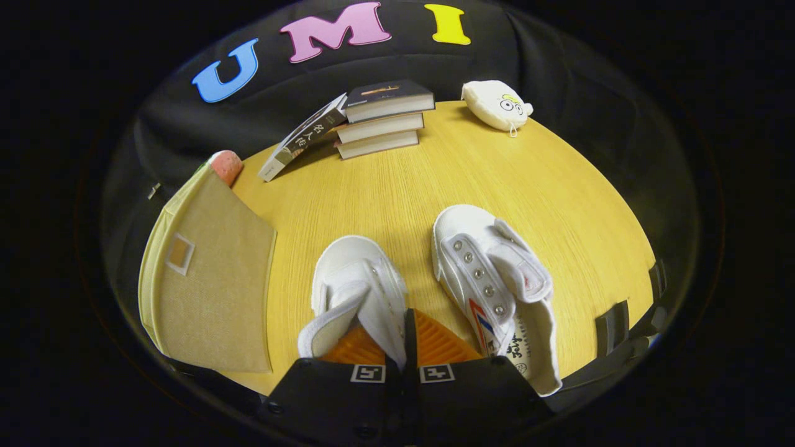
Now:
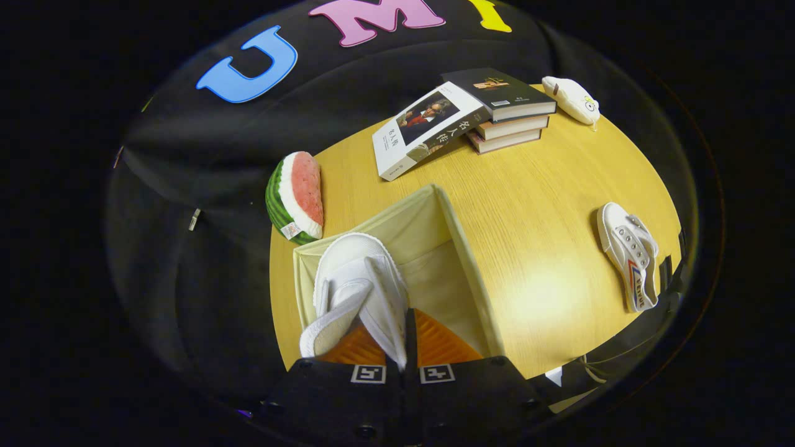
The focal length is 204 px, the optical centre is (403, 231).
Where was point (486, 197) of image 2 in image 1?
[318, 198]
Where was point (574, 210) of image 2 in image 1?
[411, 217]
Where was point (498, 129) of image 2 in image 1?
[353, 131]
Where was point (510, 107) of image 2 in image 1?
[366, 106]
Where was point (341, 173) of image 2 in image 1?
[250, 173]
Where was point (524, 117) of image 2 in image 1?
[385, 116]
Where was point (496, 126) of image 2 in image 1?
[350, 128]
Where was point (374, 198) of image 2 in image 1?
[252, 195]
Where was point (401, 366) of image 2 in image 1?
on the gripper
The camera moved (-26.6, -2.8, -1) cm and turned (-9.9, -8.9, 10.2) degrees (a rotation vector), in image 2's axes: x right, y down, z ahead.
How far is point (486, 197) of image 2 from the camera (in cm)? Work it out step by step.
Match in image 1: (318, 198)
Lens distortion: too large to triangulate
Depth by eye ≈ 35.1 cm
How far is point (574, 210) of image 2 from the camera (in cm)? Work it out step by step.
Match in image 1: (411, 217)
Lens distortion: too large to triangulate
Depth by eye ≈ 27.1 cm
